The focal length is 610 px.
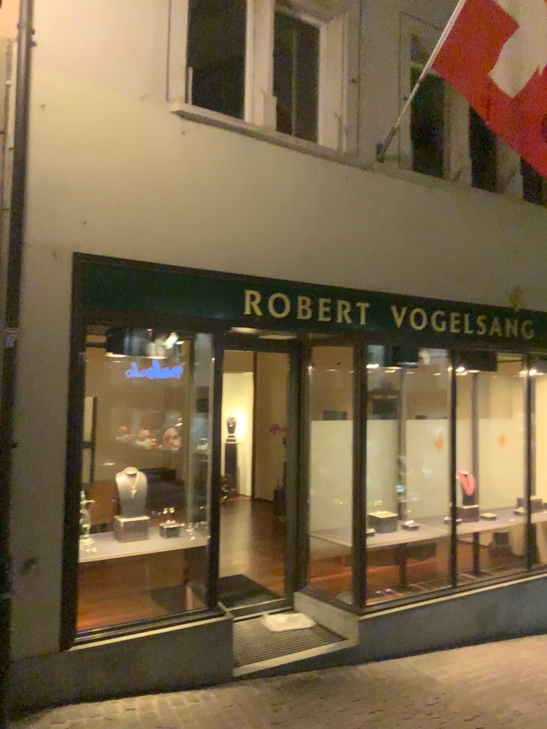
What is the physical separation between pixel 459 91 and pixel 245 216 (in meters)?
1.81

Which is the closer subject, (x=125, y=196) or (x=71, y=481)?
(x=71, y=481)

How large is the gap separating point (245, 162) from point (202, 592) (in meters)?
3.21

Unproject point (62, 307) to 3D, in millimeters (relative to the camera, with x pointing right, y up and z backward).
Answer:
(-1316, 308, -3797)

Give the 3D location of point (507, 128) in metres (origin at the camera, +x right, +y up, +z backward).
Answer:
(1.61, 1.57, -4.15)

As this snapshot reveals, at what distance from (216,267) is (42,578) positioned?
233 cm

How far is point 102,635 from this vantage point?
3.87 metres

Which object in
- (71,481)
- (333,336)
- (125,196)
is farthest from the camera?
(333,336)

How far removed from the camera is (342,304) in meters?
4.89

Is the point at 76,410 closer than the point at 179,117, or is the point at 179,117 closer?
the point at 76,410

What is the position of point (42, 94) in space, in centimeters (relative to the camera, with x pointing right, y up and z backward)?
(-142, 162, -374)

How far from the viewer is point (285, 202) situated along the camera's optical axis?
15.4 ft

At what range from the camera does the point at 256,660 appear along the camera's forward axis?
450cm

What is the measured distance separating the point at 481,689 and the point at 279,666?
153 cm

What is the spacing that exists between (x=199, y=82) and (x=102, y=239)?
1.39 metres

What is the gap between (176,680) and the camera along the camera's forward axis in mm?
4055

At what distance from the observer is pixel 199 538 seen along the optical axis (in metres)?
4.47

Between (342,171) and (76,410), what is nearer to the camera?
(76,410)

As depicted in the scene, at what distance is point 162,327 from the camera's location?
424cm

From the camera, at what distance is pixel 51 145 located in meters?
3.76

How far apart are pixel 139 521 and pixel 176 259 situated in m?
1.97

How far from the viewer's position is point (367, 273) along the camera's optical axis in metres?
5.00

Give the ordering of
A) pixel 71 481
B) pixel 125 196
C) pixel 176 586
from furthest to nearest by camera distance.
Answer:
1. pixel 176 586
2. pixel 125 196
3. pixel 71 481
